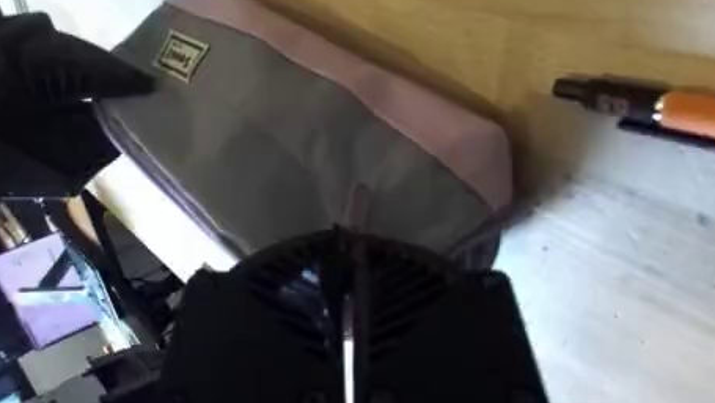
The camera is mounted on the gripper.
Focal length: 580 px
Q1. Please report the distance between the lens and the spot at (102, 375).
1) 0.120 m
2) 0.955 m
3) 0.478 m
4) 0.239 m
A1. 3

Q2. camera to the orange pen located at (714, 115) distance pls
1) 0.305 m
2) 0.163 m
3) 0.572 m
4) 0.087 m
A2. 2

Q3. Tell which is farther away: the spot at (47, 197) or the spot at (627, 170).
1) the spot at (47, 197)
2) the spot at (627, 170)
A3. 1

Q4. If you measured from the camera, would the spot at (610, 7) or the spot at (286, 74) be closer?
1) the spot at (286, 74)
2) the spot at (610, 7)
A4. 2

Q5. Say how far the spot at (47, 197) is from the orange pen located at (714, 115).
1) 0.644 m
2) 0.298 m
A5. 2

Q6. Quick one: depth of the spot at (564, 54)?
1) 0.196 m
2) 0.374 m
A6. 1

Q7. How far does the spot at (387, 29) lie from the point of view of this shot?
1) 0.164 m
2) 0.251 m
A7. 2

